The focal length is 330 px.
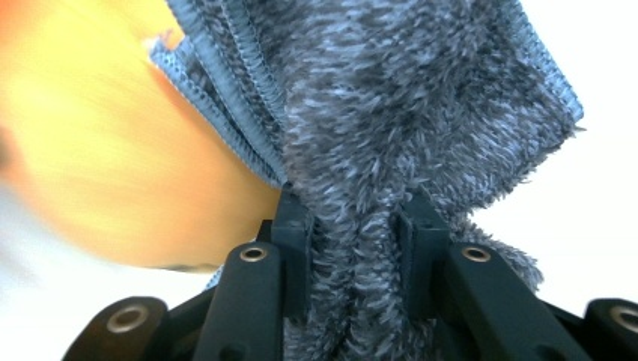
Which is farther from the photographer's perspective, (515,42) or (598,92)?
(598,92)

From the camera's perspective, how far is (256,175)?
0.092 m

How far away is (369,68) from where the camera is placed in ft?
0.238

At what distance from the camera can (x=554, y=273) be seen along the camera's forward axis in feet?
0.592

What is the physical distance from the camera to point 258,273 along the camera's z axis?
0.064 metres

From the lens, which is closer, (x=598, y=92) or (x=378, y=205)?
(x=378, y=205)

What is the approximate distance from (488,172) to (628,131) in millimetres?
182

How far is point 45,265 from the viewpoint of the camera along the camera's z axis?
189 mm

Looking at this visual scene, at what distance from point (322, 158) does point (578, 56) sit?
9.40 inches

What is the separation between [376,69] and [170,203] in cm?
6.4

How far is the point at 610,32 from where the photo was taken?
22.5 centimetres

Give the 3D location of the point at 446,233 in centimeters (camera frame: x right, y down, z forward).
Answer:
(2.9, 1.2, 7.3)

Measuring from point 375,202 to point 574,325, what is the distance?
46mm

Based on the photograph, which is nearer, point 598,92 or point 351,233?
point 351,233

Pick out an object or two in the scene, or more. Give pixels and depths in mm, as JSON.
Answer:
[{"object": "fuzzy grey cloth", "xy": [422, 113], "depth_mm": 84}]

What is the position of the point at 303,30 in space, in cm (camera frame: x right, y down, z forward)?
(-0.3, -3.4, 7.4)

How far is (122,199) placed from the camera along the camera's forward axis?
8.5 cm

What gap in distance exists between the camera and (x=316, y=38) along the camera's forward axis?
0.239 feet
